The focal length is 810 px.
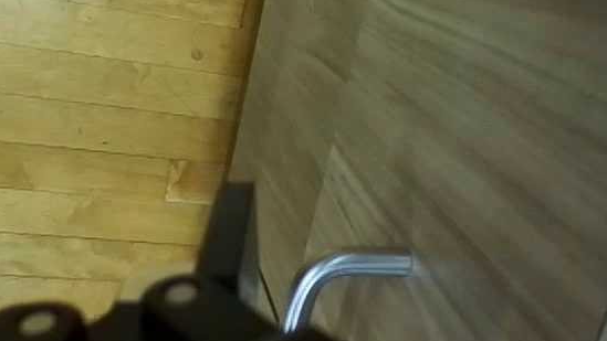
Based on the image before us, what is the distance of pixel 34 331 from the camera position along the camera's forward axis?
107 mm

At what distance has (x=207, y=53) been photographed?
99.8 centimetres

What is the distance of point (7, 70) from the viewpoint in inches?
37.38

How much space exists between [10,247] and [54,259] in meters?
0.057

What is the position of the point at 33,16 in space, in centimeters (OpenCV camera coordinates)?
(-31.0, -17.9, 93.2)

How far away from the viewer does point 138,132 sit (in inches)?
40.15

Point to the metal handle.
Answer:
(348, 265)

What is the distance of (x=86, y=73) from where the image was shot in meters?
0.974

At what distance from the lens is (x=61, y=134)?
997 millimetres

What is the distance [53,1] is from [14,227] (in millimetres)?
295

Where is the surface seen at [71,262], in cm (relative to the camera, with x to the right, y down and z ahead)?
(-30.1, 11.8, 106.9)

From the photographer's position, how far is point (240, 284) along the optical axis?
0.425ft

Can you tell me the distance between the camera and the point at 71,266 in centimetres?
107.2

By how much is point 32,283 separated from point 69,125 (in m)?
0.225
